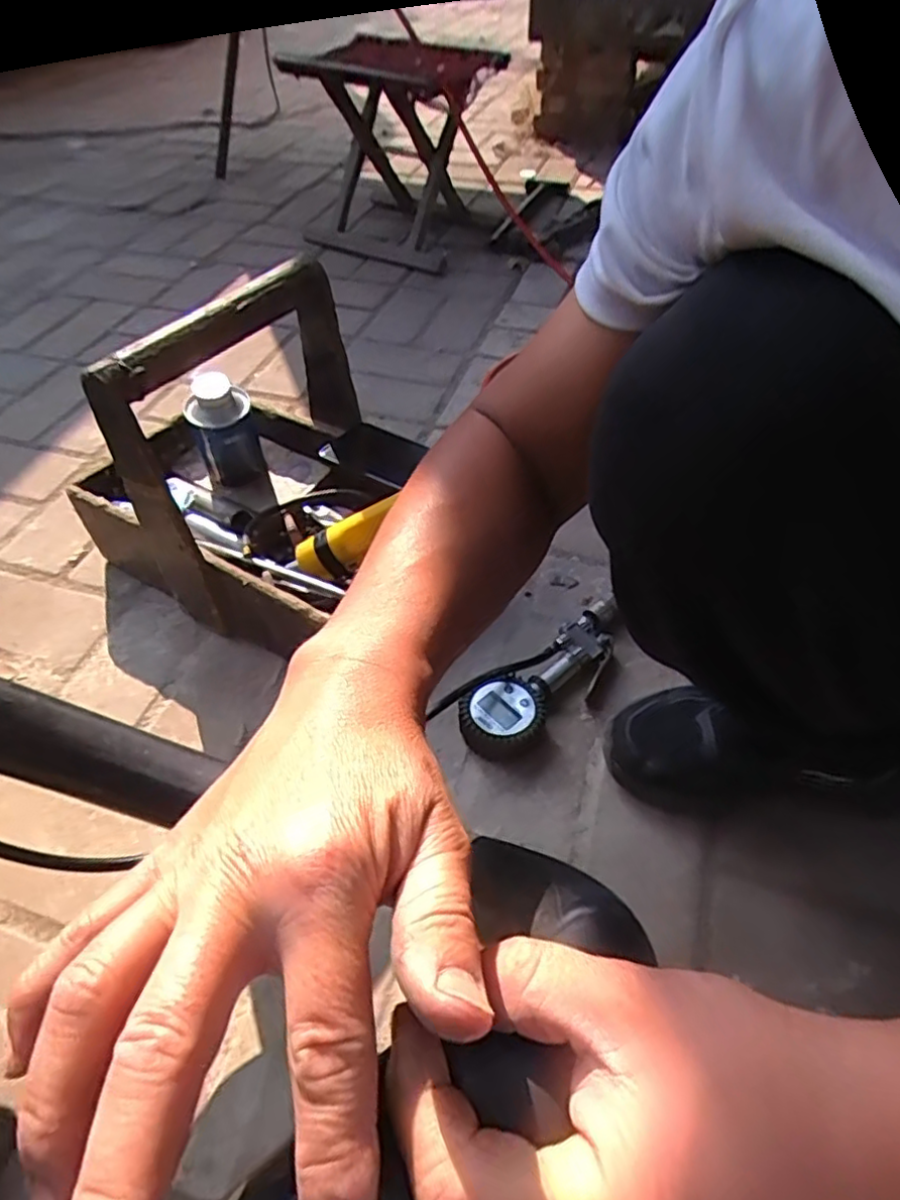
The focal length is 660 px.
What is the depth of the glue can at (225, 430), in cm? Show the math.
Edge pixels: (202, 373), (248, 485)
True size ≈ 13.0 cm
Size in the image = √((248 - 202)² + (485 - 373)²) = 121 px
Depth = focal length × true size / size in the image = 660 × 13.0 / 121 = 70.9 cm
